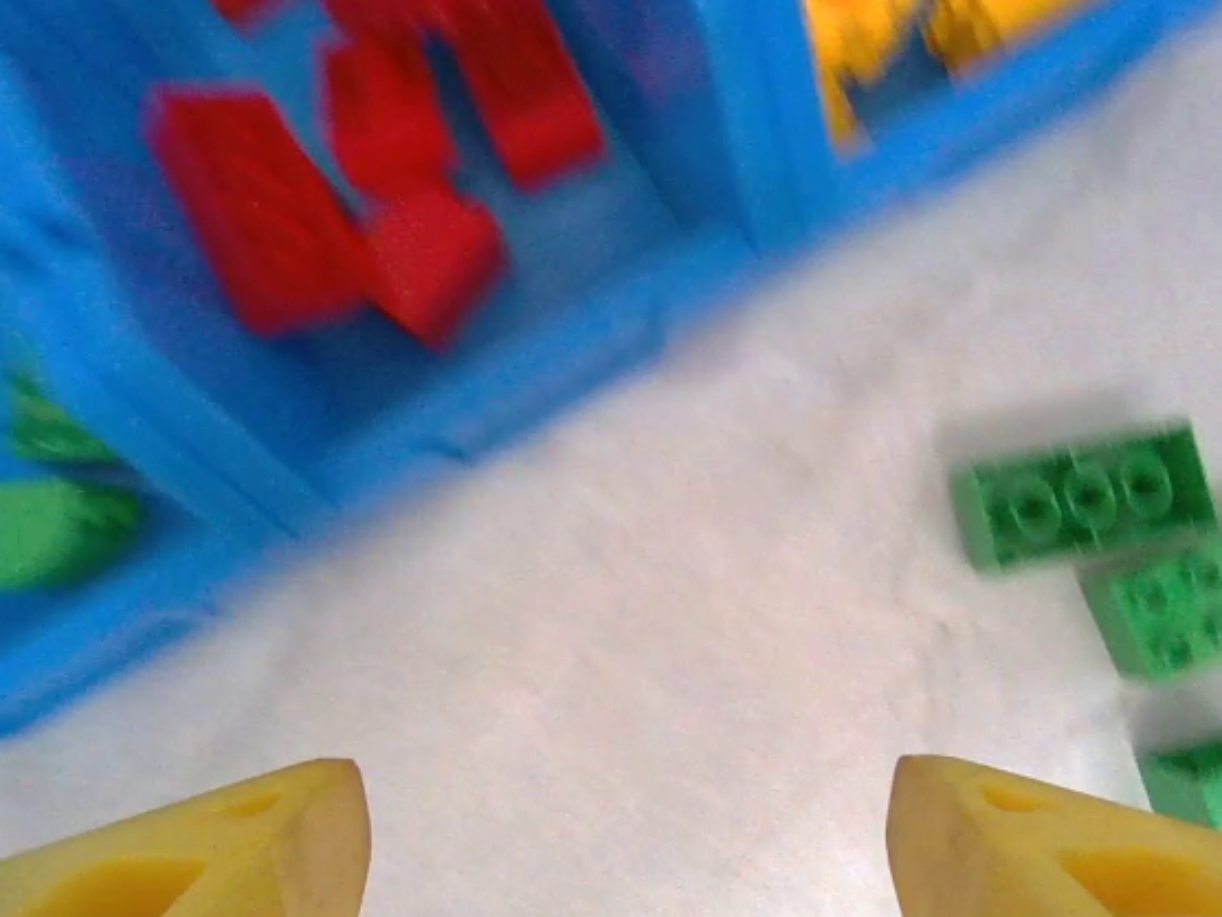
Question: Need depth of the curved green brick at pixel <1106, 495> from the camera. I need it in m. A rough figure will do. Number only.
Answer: 0.24

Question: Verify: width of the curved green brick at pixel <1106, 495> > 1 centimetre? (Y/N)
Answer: Y.

